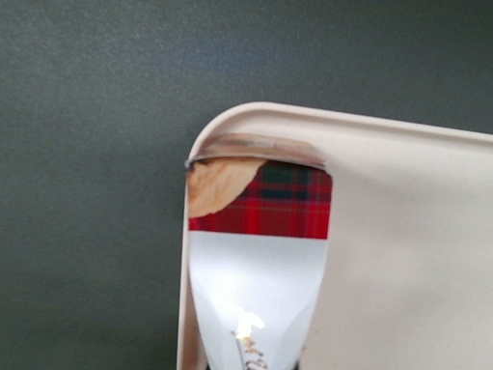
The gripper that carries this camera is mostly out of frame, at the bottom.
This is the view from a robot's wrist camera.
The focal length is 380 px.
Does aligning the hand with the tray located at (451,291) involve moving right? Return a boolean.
true

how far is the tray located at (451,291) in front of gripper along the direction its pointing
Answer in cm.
That'd be 5 cm.

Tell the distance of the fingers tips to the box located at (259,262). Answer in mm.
Approximately 62 mm.

